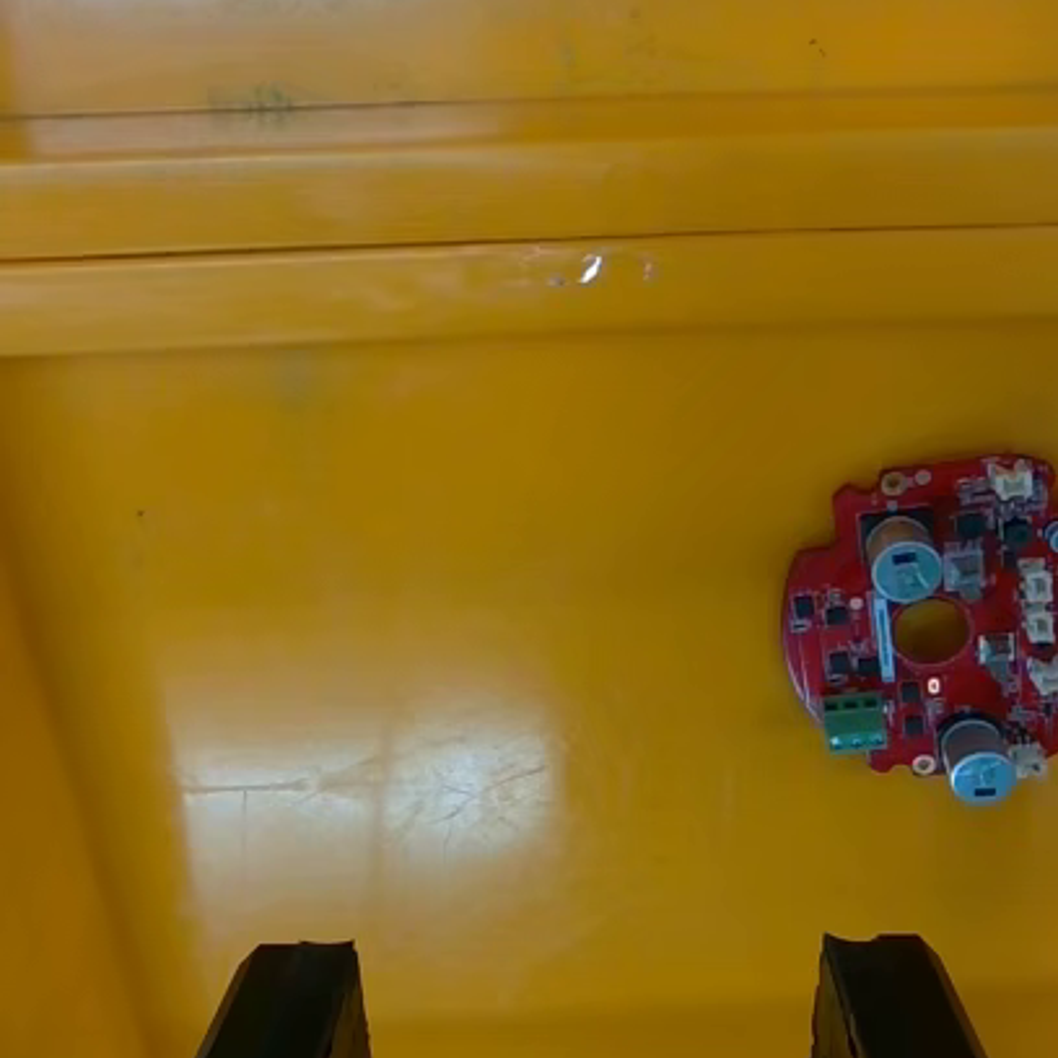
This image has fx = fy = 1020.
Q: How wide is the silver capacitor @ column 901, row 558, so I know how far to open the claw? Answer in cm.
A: 1.6 centimeters
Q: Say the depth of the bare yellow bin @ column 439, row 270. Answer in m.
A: 0.164 meters
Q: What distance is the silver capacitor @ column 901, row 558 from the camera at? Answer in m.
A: 0.234 meters
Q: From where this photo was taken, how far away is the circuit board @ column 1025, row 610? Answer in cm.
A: 24.9 centimeters
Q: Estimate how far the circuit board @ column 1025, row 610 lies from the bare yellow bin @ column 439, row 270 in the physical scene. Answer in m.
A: 0.168 meters
